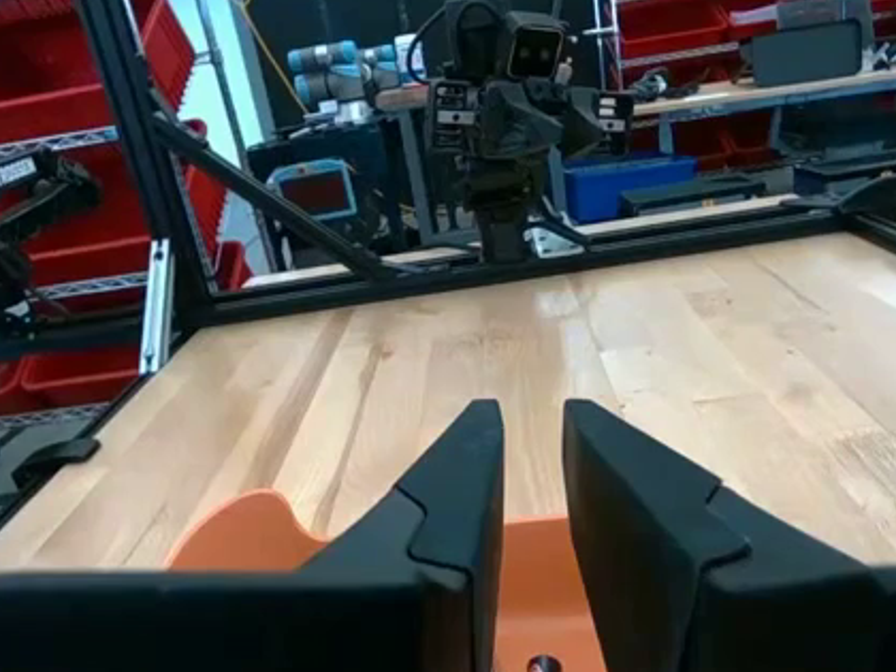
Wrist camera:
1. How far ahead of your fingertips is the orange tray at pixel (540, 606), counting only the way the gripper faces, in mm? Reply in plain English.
138 mm from the fingertips.
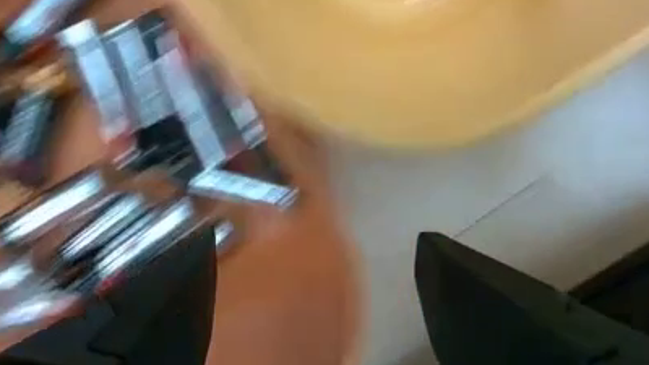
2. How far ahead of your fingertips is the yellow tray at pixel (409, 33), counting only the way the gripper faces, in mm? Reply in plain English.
49 mm from the fingertips.
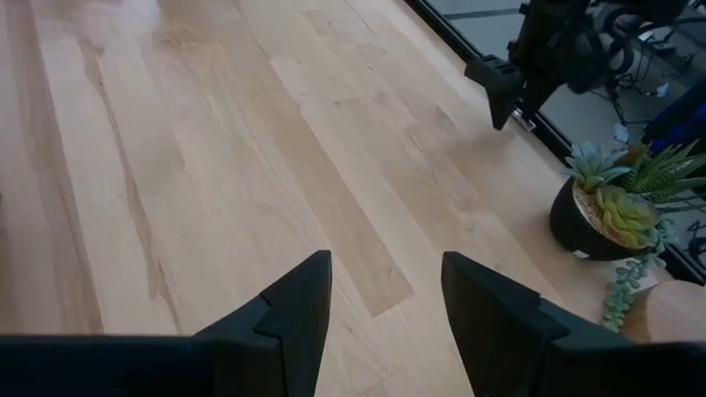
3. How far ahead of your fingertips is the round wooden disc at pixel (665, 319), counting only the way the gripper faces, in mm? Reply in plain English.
177 mm from the fingertips.
